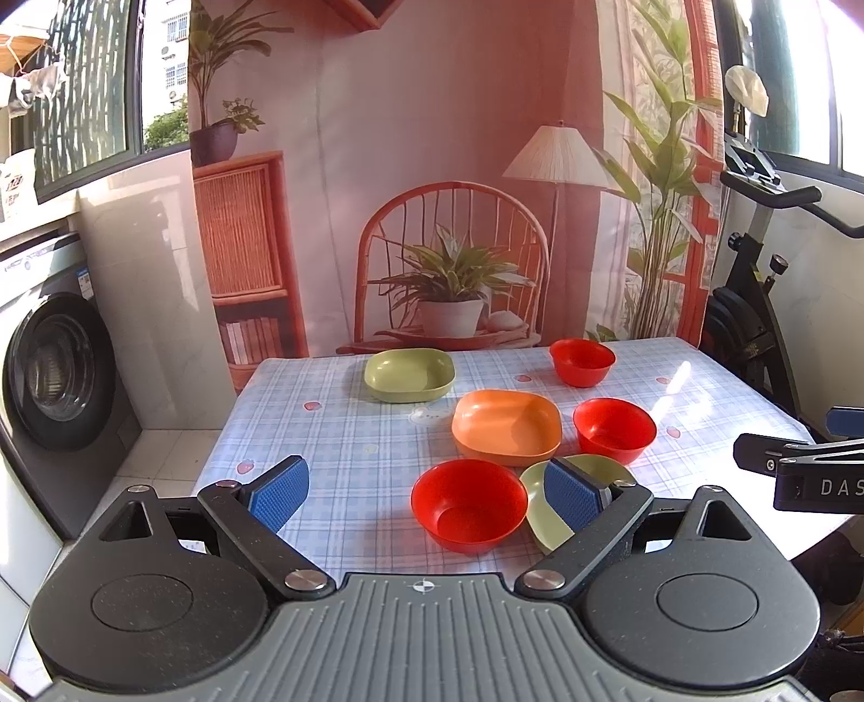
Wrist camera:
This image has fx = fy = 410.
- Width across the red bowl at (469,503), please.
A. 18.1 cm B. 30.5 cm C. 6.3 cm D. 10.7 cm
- D
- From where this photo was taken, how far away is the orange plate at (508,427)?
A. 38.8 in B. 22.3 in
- B
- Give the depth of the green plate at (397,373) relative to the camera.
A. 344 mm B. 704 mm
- B
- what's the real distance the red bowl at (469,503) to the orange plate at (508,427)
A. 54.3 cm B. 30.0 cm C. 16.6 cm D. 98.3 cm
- C
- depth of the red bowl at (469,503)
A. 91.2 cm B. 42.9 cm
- B
